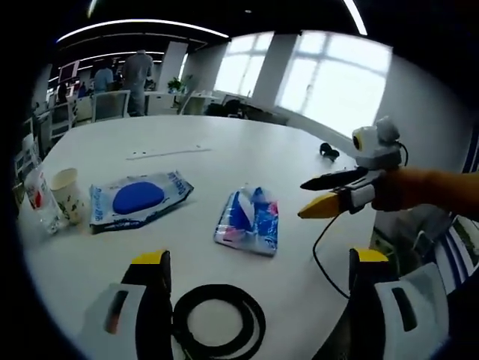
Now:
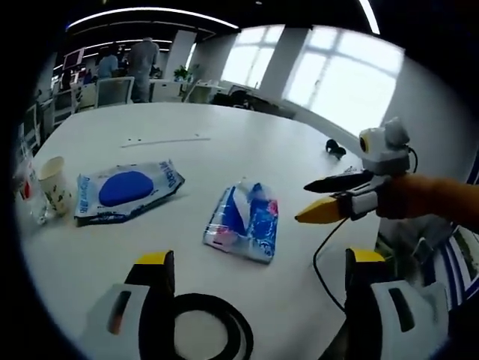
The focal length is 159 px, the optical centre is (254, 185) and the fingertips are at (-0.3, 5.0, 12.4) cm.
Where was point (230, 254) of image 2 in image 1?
[238, 249]
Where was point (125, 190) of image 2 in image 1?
[138, 198]
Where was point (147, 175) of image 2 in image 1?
[157, 184]
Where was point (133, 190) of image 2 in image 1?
[146, 199]
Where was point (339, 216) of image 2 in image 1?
[339, 210]
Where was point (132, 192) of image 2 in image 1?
[145, 200]
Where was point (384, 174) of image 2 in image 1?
[378, 168]
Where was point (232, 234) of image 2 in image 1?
[239, 232]
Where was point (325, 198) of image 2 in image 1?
[326, 194]
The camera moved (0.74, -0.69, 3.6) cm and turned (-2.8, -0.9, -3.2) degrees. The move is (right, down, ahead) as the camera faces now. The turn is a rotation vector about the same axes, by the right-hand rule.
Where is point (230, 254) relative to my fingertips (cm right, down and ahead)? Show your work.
In image 1: (238, 249)
Lens distortion: small
Corrected for the turn = (238, 249) rotated by (2.8, 0.9, 3.2) degrees = (238, 239)
Shift in y = 239 - 254 = -15 px
Pixels from centre = 239 - 185 = 54 px
Depth = (focal length · move down - pixels from centre · move ahead) / shift = (159 · (-0.69) - 54 · 3.6) / (-15) = (-109.71 - 194.4) / (-15) = -304.11 / (-15) = 20.3 cm
Right of the camera ≈ -3.4 cm
Down from the camera ≈ 9.5 cm
From the fingertips = (right, down, depth) - fingertips = (-3.4, 9.5, 20.3) - (-0.3, 5.0, 12.4) = (-3.1, 4.5, 7.9) cm
Would closing now pinch that exact spot? no
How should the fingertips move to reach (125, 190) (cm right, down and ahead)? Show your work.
In image 1: (138, 198)
Lens distortion: too large to triangulate
Depth by eye ≈ 20.4 cm
Right of the camera ≈ -22.1 cm
Down from the camera ≈ 0.8 cm
From the fingertips = (right, down, depth) - fingertips = (-22.1, 0.8, 20.4) - (-0.3, 5.0, 12.4) = (-21.8, -4.2, 8.0) cm
Would closing now pinch that exact spot? no
